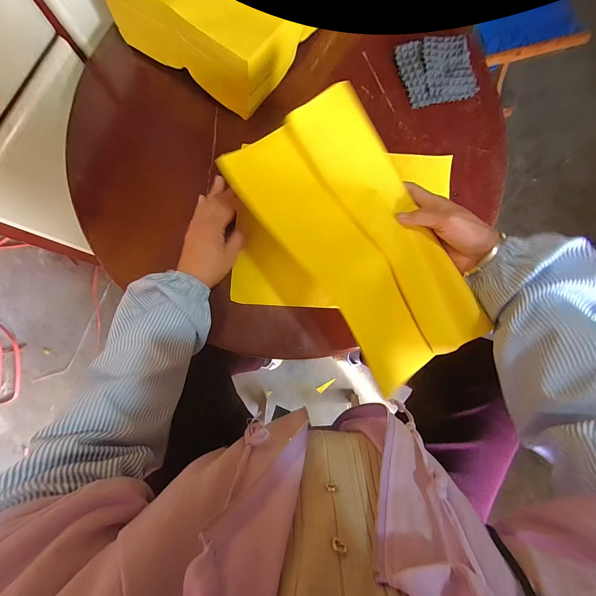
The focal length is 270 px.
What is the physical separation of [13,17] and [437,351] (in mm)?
772

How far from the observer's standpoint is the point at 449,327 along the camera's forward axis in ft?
1.136

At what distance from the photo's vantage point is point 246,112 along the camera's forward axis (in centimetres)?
44.3

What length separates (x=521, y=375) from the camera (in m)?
0.292

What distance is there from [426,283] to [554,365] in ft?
0.481

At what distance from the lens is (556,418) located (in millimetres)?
265

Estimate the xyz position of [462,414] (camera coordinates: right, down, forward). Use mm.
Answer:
(259, 184, 428)

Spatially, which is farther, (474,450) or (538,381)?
(474,450)

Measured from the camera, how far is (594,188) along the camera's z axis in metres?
1.037

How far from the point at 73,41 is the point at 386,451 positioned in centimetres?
80.3

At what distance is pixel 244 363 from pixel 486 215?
577mm

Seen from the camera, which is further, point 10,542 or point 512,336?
point 512,336

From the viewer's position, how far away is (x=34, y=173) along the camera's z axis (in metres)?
0.503

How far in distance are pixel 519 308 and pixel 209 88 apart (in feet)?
1.792

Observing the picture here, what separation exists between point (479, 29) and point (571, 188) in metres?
0.777

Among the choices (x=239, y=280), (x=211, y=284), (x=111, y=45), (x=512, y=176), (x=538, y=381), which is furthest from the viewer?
(x=512, y=176)

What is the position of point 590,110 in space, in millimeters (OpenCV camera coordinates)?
(1162, -744, 1080)

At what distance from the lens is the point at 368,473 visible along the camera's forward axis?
25.4 centimetres

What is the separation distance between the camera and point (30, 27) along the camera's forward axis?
42.4cm

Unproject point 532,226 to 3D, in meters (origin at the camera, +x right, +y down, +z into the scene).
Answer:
(0.900, -0.275, 1.043)

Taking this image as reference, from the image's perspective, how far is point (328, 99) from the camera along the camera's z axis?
31.2 centimetres

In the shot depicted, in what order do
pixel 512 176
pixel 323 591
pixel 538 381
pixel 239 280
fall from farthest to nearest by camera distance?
pixel 512 176 → pixel 239 280 → pixel 538 381 → pixel 323 591
